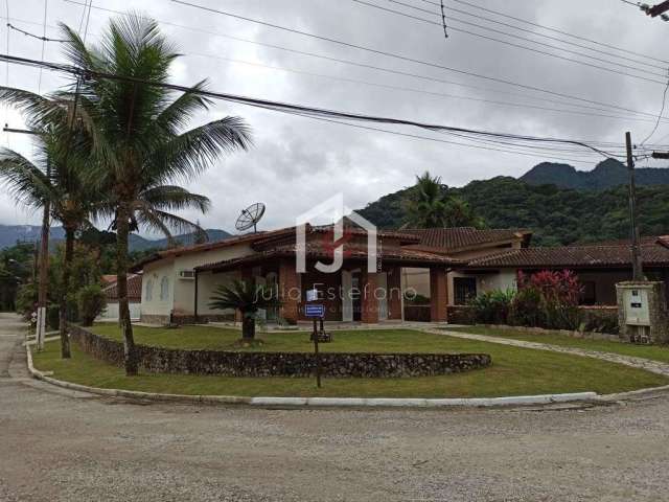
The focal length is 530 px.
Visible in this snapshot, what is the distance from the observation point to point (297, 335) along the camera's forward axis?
17.0 meters

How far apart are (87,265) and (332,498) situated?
3603 cm

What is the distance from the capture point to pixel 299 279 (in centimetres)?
2027

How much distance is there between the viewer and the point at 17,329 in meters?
43.6

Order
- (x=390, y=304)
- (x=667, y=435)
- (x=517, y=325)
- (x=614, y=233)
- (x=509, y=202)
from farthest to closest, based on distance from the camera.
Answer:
(x=509, y=202)
(x=614, y=233)
(x=390, y=304)
(x=517, y=325)
(x=667, y=435)

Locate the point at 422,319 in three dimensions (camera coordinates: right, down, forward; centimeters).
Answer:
(428, 332, 2588)

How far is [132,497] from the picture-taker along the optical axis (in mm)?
4660

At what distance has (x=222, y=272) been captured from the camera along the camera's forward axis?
2431cm

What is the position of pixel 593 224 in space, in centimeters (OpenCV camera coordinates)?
(2052, -211, 4238)

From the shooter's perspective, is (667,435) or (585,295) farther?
(585,295)

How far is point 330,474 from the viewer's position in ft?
17.4

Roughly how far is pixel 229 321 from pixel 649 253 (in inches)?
800

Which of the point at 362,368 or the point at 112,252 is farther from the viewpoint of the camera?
the point at 112,252

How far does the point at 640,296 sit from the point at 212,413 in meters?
14.5

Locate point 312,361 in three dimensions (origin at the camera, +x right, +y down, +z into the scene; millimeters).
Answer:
(-491, 2411, 11680)

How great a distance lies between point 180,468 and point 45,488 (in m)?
1.24

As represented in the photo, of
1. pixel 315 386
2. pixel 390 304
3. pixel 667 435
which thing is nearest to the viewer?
pixel 667 435

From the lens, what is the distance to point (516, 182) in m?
51.4

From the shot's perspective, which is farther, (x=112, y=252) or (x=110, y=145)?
(x=112, y=252)

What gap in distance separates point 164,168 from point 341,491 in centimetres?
1060

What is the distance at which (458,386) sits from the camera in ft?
33.7

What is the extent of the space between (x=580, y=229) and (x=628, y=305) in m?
27.1

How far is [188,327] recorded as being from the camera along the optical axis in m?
21.8
